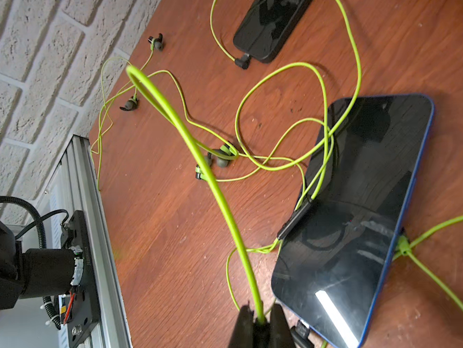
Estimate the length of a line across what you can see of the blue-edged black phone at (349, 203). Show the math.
Real span ≈ 14.3 cm
Endpoints: (308, 325), (386, 95)
Apparent span = √((386 − 308)² + (325 − 95)²) = 243 px
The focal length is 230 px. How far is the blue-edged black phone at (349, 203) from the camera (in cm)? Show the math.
Distance = focal length × real span ÷ apparent span = 230 × 14.3 ÷ 243 = 13.5 cm
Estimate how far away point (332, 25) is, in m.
0.193
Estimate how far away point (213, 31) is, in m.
0.277
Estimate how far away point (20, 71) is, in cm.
41.7
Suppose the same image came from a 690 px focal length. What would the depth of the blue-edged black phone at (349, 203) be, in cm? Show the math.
Distance = focal length × real span ÷ apparent span = 690 × 14.3 ÷ 243 = 40.6 cm
